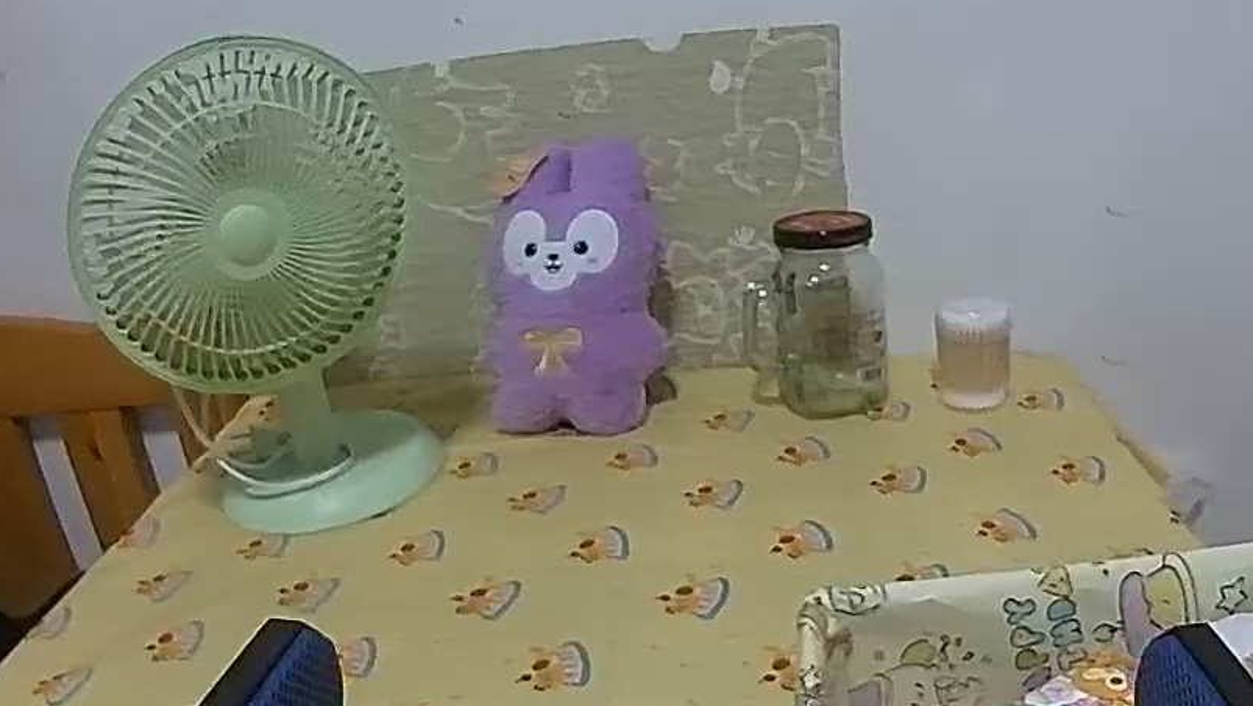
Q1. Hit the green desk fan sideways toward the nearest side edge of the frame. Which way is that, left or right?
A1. Left

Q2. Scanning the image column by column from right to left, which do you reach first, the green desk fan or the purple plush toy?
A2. The purple plush toy

